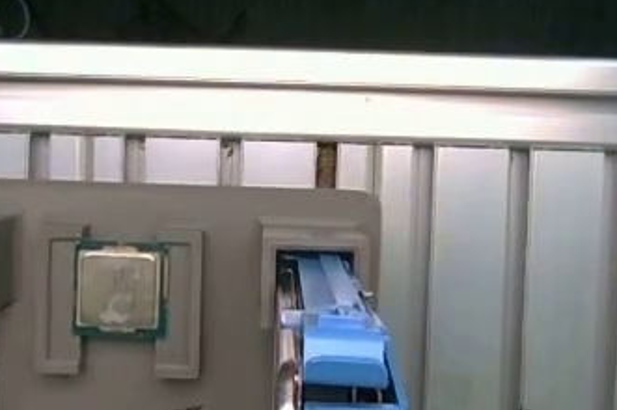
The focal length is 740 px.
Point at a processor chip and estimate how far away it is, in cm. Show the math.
Location: (120, 276)
Edges: (118, 332), (121, 244)
Size in pixels = sqrt((121 - 118)^2 + (332 - 244)^2) = 88 px
True size ≈ 3.4 cm
Depth = focal length * true size / size in pixels = 740 * 3.4 / 88 = 28.6 cm
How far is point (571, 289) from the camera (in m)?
0.303
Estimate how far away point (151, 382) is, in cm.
29.7
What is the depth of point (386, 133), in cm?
30.3
